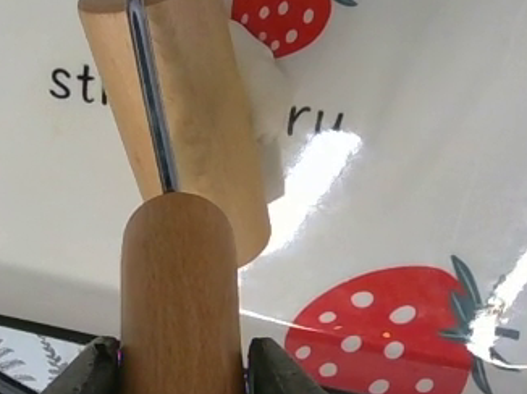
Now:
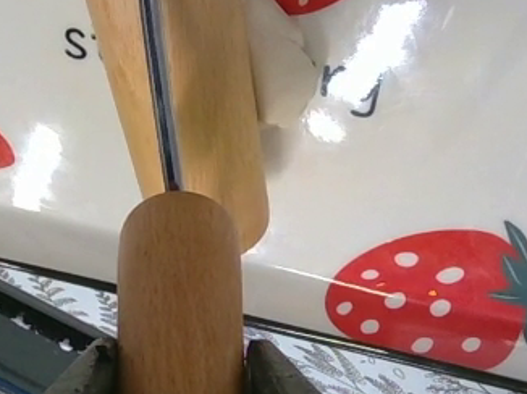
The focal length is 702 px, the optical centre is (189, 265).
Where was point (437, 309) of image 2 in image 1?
[391, 350]
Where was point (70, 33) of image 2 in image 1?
[56, 73]
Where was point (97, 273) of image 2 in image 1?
[55, 319]
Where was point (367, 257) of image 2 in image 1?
[325, 299]
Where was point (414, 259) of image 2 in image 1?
[369, 299]
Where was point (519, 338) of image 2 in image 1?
[468, 377]
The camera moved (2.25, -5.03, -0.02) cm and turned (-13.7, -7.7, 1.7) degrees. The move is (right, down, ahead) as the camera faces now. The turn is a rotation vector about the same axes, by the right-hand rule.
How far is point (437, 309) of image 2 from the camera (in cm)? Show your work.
Same point in image 1: (391, 350)
Lens distortion: small
Without the rotation = (391, 350) rotated by (13.7, 7.7, -1.7) degrees = (499, 173)
Shift in y = 173 - 309 = -136 px
Pixels from centre = 173 - 265 = -92 px
Depth = (focal length * move down - pixels from centre * move ahead) / shift = (702 * (-5.03) - (-92) * (-0.02)) / (-136) = (-3531.06 - 1.84) / (-136) = -3532.9 / (-136) = 26.0 cm
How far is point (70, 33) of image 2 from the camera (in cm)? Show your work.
Same point in image 1: (56, 73)
Lens distortion: small
Without the rotation = (56, 73) rotated by (13.7, 7.7, -1.7) degrees = (135, -116)
Shift in y = -116 - 33 = -149 px
Pixels from centre = -116 - 265 = -381 px
Depth = (focal length * move down - pixels from centre * move ahead) / shift = (702 * (-5.03) - (-381) * (-0.02)) / (-149) = (-3531.06 - 7.62) / (-149) = -3538.68 / (-149) = 23.7 cm
